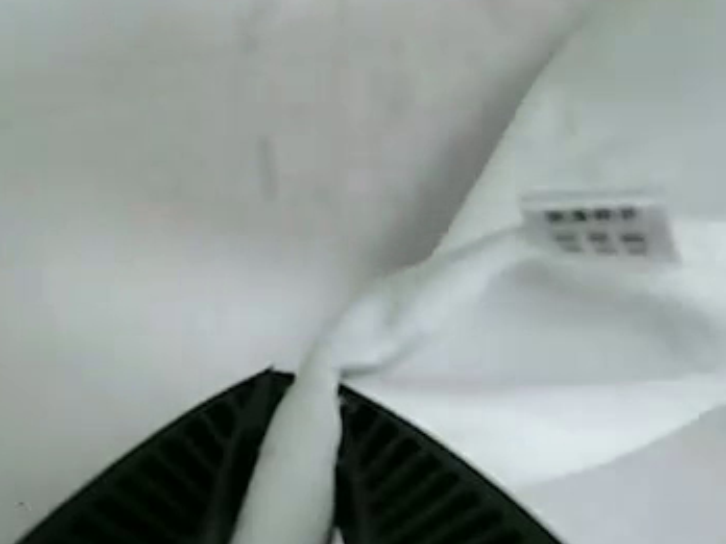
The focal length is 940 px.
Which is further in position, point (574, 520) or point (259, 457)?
point (574, 520)

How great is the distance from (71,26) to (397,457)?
0.528 ft

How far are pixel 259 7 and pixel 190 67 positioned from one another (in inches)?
0.89

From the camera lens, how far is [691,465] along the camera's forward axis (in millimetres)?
237

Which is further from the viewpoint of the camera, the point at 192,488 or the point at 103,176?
the point at 103,176

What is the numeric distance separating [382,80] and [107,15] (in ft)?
0.229

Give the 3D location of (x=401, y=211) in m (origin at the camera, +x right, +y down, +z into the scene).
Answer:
(0.009, -0.015, 0.232)

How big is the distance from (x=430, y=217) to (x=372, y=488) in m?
0.125

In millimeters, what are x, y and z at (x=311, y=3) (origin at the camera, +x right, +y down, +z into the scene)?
(-12, -64, 223)

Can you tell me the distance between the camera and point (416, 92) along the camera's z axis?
0.736 ft

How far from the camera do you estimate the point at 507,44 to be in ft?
0.718

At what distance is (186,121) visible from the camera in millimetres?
234

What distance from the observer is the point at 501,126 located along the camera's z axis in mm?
223

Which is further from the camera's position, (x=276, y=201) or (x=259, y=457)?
(x=276, y=201)

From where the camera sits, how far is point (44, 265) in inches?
9.80

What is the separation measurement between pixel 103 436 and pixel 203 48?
4.28 inches

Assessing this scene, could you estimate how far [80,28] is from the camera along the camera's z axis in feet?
0.761

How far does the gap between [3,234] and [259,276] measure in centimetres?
7.0

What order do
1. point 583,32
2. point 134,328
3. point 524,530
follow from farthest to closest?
point 134,328, point 583,32, point 524,530

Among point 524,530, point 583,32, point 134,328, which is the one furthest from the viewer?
point 134,328

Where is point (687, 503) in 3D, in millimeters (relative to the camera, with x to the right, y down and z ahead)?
(82, 58, 240)

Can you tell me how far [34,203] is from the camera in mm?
245

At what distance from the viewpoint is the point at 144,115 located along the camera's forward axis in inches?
9.26
